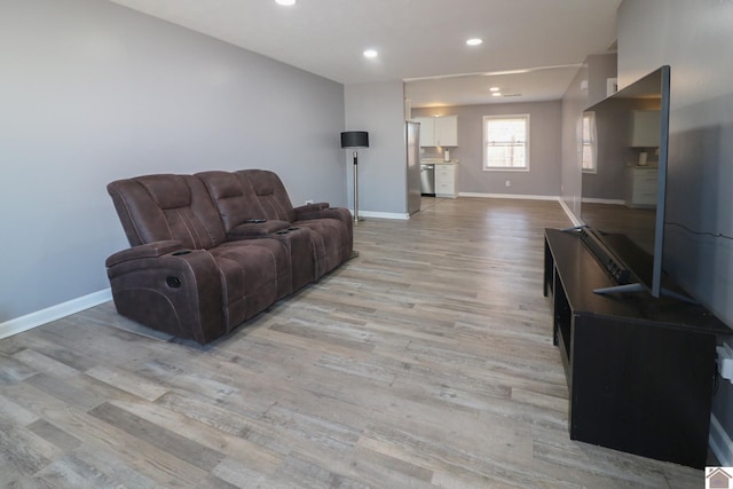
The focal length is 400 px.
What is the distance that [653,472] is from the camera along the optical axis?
1428 millimetres

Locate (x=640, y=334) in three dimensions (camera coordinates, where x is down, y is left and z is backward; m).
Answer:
(0.32, -0.97, -1.44)

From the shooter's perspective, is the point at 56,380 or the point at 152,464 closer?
the point at 152,464

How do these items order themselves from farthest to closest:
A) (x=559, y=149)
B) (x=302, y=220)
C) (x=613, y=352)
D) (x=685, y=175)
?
1. (x=559, y=149)
2. (x=302, y=220)
3. (x=685, y=175)
4. (x=613, y=352)

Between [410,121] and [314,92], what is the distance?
1.77 metres

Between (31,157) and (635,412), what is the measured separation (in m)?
3.65

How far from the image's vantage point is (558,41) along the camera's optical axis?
4285mm

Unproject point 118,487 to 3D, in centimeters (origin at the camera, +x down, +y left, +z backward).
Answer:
(84, 86, -140)

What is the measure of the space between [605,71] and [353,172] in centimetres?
383

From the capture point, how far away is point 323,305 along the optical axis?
122 inches

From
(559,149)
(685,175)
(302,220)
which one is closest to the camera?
(685,175)

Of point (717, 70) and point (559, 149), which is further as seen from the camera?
point (559, 149)

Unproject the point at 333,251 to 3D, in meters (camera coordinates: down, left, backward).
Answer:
(0.06, 0.31, -3.81)

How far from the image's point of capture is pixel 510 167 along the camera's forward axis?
31.6ft

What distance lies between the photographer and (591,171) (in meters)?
2.61

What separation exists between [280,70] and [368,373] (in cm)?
429

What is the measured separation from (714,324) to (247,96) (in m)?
4.52

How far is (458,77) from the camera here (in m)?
6.18

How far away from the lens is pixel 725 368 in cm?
139

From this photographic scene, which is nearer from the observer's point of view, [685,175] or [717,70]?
[717,70]

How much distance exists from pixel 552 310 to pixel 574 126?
4971mm

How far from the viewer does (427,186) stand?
9.91m

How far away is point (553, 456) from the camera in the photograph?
152 cm
